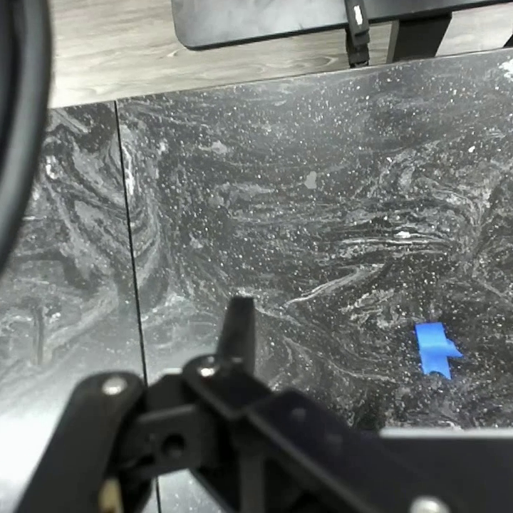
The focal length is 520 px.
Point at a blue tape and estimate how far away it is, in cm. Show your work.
Position in the image: (439, 350)
Opposite edges: (420, 354), (456, 347)
Apparent size = sqrt((456 - 420)**2 + (354 - 347)**2) = 37 px
True size ~ 3.4 cm
Distance = focal length * true size / apparent size = 520 * 3.4 / 37 = 47.8 cm
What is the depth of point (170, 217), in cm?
50.9
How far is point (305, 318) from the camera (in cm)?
50.6
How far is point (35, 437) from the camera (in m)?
0.53
